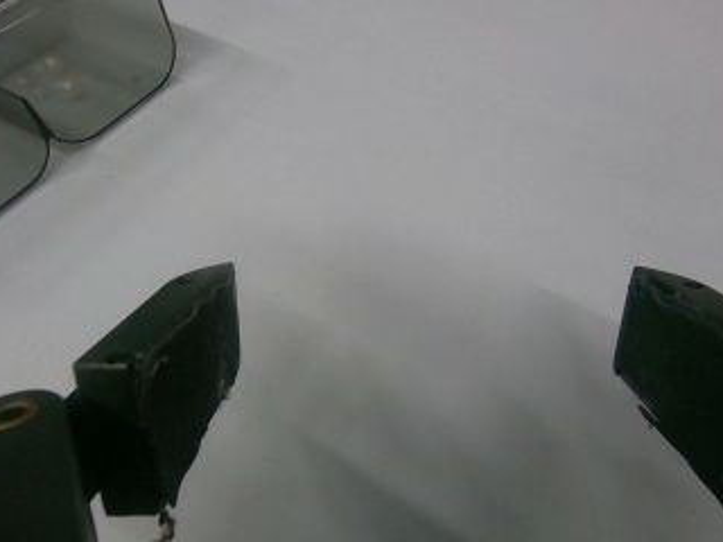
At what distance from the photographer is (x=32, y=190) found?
6.52 inches

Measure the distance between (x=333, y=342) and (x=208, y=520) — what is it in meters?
0.050

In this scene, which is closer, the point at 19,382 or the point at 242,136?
the point at 19,382

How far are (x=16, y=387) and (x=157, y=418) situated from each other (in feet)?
0.284

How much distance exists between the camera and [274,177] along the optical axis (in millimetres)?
167

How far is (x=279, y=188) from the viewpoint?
0.538 feet

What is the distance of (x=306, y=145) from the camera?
17.5cm

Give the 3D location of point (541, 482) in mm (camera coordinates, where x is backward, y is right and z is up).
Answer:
(-112, 42, -49)

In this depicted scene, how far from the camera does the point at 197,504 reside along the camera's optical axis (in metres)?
0.111

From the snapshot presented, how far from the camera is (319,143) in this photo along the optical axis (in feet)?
0.576

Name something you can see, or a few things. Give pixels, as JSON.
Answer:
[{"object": "box", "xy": [12, 91]}]

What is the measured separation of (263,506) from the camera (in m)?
0.111

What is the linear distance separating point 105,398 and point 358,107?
0.150 meters

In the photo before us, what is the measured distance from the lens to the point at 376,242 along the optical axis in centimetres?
15.1

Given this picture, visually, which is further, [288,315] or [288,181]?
[288,181]

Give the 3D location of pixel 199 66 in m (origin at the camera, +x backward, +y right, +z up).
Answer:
(-0.203, -0.066, 0.084)

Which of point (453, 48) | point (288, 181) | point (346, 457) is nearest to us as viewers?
point (346, 457)

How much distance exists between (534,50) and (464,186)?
88 mm
